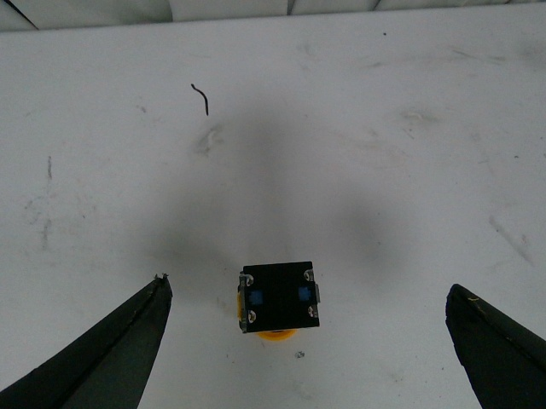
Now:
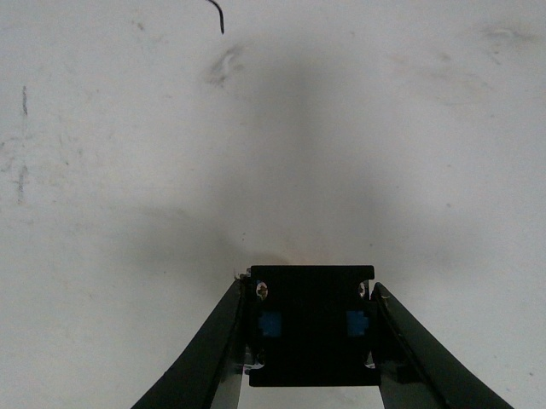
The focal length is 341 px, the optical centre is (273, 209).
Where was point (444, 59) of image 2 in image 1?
[373, 134]
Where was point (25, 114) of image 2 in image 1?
[49, 178]
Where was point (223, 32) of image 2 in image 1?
[207, 114]
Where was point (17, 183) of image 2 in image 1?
[42, 233]
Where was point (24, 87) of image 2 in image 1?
[49, 156]
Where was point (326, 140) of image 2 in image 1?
[287, 196]
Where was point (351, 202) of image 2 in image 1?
[306, 243]
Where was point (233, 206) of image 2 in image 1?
[216, 248]
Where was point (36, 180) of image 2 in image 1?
[58, 230]
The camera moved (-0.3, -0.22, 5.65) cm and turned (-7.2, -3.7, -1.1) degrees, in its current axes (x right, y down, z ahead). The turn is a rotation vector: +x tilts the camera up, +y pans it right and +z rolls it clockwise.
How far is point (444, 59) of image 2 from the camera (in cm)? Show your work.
Match in image 1: (373, 134)
Lens distortion: small
Corrected for the turn = (373, 134) rotated by (7.2, 3.7, 1.1) degrees = (404, 88)
Shift in x = 404 − 444 = -40 px
Pixels from centre = 404 − 273 = 131 px
Depth = (focal length × move right − pixels from centre × move ahead) ÷ shift = (341 × (-0.3) − 131 × 5.65) ÷ (-40) = (-102.3 − 740.15) ÷ (-40) = -842.45 ÷ (-40) = 21.1 cm
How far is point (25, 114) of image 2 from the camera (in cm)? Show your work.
Match in image 1: (49, 178)
Lens distortion: small
Corrected for the turn = (49, 178) rotated by (7.2, 3.7, 1.1) degrees = (76, 132)
Shift in x = 76 − 25 = 51 px
Pixels from centre = 76 − 273 = -197 px
Depth = (focal length × move right − pixels from centre × move ahead) ÷ shift = (341 × (-0.3) − (-197) × 5.65) ÷ 51 = (-102.3 − (-1113.05)) ÷ 51 = 1010.75 ÷ 51 = 19.8 cm
